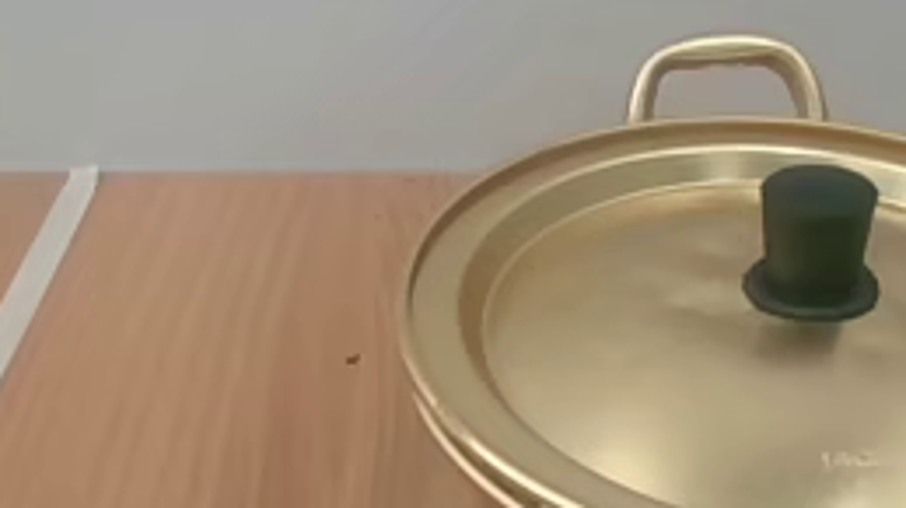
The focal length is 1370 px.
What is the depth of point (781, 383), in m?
0.263
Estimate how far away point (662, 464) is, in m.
0.247
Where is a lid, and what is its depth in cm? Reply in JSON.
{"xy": [610, 334], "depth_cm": 28.0}
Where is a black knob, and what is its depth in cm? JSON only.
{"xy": [816, 239], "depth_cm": 27.0}
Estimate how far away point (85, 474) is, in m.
0.349
